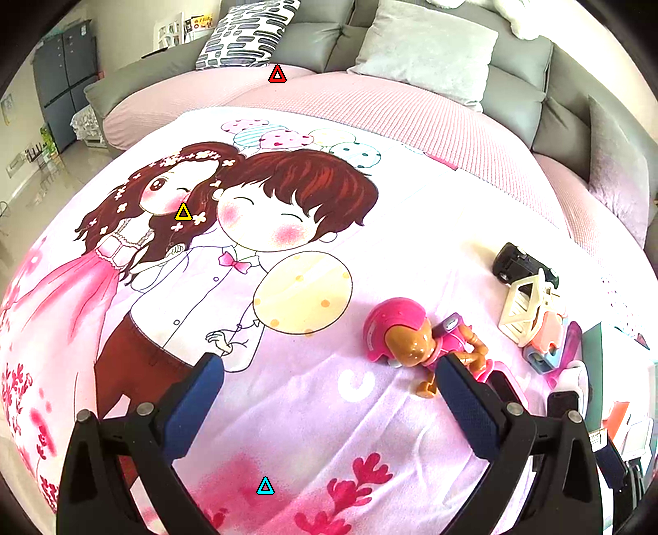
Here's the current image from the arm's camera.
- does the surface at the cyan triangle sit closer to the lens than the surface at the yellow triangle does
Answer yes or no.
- Yes
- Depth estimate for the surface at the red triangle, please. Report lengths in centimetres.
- ~57.0cm
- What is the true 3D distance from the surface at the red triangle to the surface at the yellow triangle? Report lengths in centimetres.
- ~69.8cm
